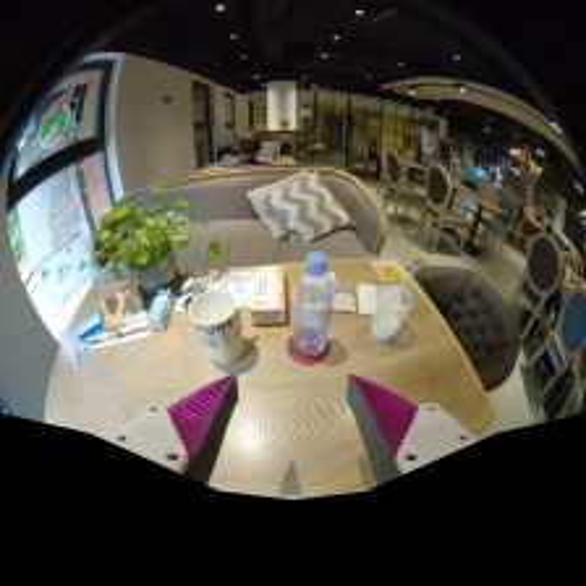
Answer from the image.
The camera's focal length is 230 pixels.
For a product photo, which of the white cup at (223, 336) or the zigzag cushion at (307, 207) would fit in the smaller light tent? Return JSON.
=> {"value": "the white cup"}
A person facing toward the camera: which side of the green leafy plant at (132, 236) is the white cup on for them, left or right? Return JSON.
=> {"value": "left"}
Would a sleeve tailored to the white cup be too loose on the zigzag cushion at (307, 207)? Return JSON.
=> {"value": "no"}
From the camera's spot, on which side of the green leafy plant should I tell someone to look for the white cup, left or right? Return JSON.
=> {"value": "right"}
